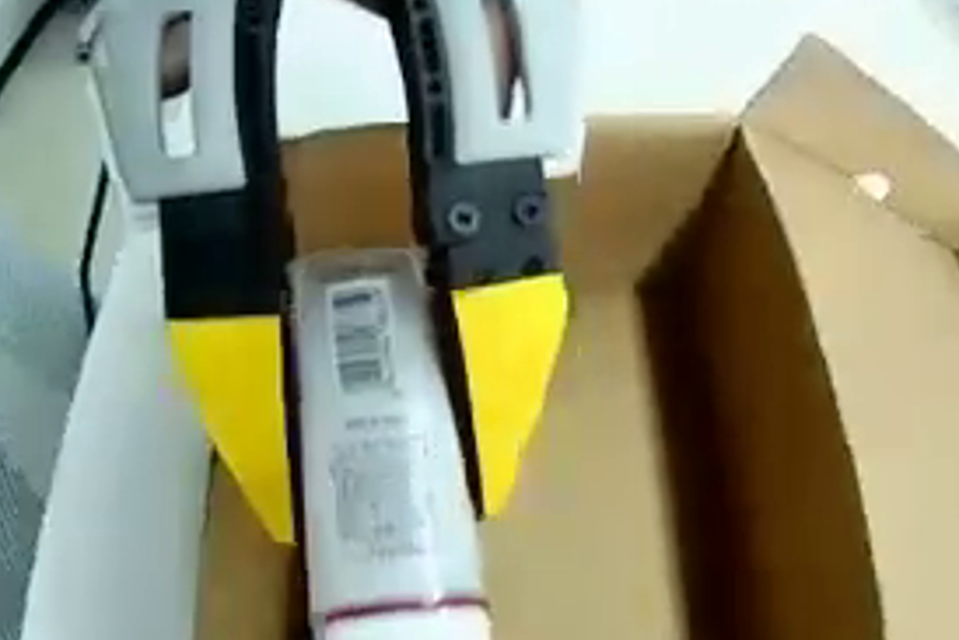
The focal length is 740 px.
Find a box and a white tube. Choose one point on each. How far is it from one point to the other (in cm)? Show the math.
Box: pixel (817, 526), depth ≈ 17.0 cm
White tube: pixel (390, 533), depth ≈ 12.0 cm
Offset in the image plane ≈ 11.0 cm
Depth offset = 17.0 - 12.0 = 5.0 cm
Distance = √(offset in the image plane² + depth offset²) = √(11.0² + 5.0²) = 12.1 cm
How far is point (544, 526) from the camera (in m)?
0.246
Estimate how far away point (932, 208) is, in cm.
23.9
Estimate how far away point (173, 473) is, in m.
0.275
